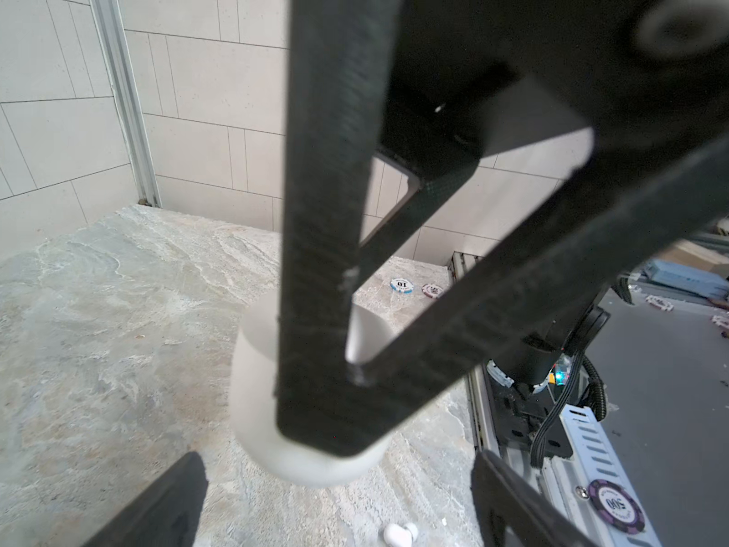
<question>Estimate the distance from the camera to the point at 207,111. [mm] Leave out the unit.</question>
<answer>620</answer>
<question>Estimate the distance from the camera to the point at 37,18. [mm] Leave out the unit.</question>
<answer>460</answer>
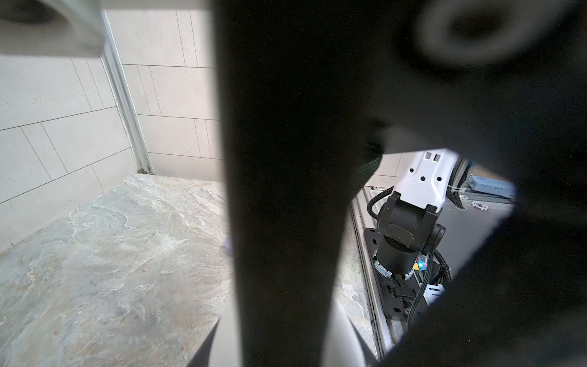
<question>Estimate the distance from the camera to the point at 166,127. [mm] Leave out the unit.</question>
<answer>683</answer>
<question>Estimate the distance from the camera to the point at 152,119. [mm] Leave out the unit.</question>
<answer>675</answer>
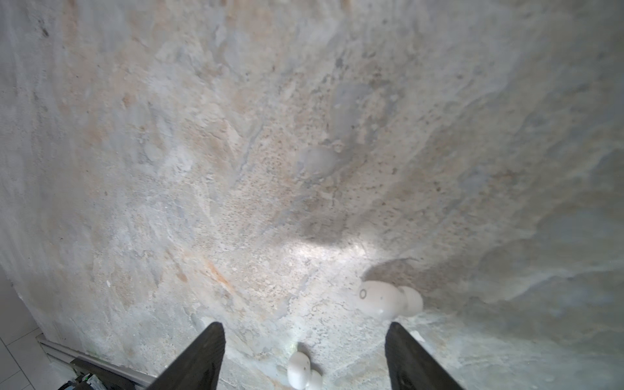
<question>Estimate the distance from the camera to the point at 510,119. [mm] Leave out the unit.</question>
<answer>71</answer>
<question>Estimate the distance from the camera to the point at 112,237. [mm] Leave out the unit.</question>
<answer>208</answer>
